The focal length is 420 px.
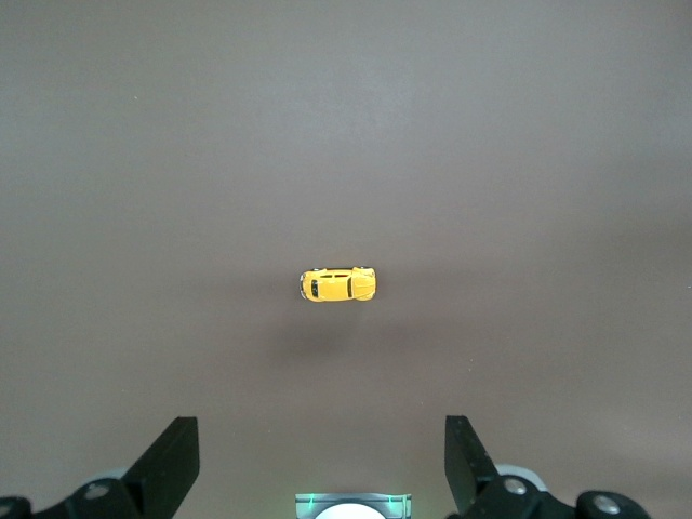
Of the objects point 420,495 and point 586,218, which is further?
point 420,495

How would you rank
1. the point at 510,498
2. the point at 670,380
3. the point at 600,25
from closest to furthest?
the point at 510,498
the point at 600,25
the point at 670,380

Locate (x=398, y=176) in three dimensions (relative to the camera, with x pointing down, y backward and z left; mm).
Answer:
(-124, -592, -69)

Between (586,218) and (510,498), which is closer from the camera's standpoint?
(510,498)

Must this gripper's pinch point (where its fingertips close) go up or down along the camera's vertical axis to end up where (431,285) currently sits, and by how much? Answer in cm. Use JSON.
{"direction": "up", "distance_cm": 3.0}

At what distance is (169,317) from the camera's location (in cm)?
63.9

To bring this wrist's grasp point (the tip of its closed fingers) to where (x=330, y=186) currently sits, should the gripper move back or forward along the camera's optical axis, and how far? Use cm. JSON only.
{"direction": "forward", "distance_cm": 43.2}

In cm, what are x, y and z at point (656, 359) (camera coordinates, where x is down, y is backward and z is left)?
(14.9, -64.8, -48.0)

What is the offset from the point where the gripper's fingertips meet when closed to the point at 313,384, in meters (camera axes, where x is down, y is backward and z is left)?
(0.128, -0.498, 0.047)

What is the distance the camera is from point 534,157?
1.919 ft

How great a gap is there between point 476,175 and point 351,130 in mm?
186

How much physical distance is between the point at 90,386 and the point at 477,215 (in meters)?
0.658

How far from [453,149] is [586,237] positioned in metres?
0.236

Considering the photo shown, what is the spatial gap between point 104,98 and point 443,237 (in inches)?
20.18

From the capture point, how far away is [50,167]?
0.592 metres

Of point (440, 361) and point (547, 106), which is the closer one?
point (547, 106)

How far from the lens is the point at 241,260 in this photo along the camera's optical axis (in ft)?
2.034

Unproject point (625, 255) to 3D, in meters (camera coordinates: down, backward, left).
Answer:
(-0.013, -0.614, -0.408)

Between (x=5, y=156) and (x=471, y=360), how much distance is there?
0.744 metres

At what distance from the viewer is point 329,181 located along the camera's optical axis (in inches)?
23.40

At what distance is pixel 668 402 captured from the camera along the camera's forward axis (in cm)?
66.4

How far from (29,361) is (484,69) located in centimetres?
80.9

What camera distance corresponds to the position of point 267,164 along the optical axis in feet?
1.936

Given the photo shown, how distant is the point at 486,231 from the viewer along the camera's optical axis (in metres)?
0.608

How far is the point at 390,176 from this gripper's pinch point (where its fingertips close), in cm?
47.2

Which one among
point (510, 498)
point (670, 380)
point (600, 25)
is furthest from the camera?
point (670, 380)

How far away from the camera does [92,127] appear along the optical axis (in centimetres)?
58.0
